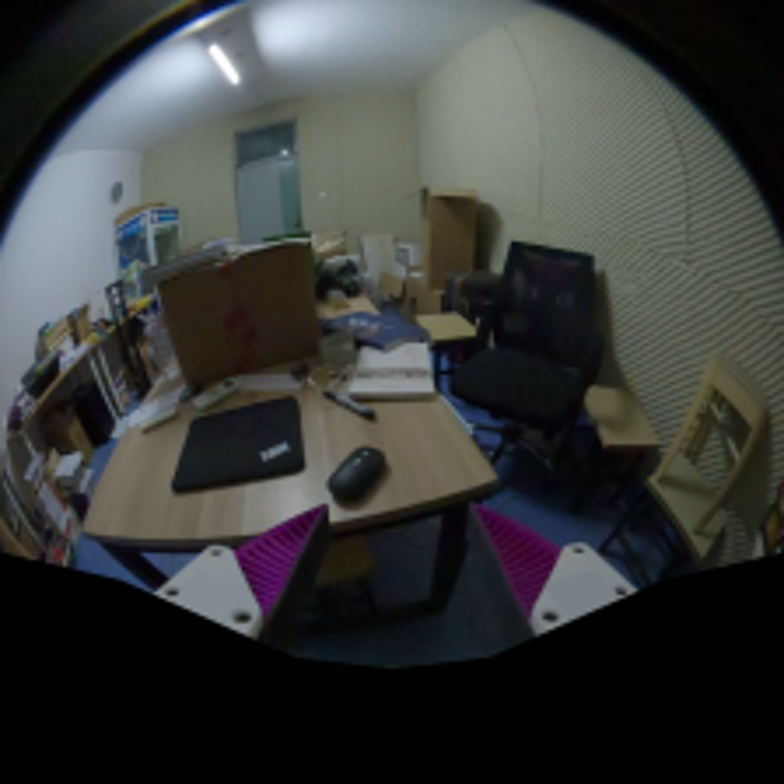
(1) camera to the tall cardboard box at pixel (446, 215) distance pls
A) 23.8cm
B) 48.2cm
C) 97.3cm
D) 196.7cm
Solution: D)
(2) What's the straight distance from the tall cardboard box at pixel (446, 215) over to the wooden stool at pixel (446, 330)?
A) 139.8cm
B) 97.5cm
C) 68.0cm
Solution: B)
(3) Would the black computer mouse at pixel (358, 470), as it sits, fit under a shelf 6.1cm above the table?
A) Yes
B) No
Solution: A)
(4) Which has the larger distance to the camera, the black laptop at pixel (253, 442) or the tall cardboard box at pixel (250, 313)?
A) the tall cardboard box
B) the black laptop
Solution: A)
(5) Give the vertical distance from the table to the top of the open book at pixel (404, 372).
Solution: 1.7cm
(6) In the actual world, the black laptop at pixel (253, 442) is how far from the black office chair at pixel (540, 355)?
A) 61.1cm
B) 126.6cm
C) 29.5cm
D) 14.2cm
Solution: B)
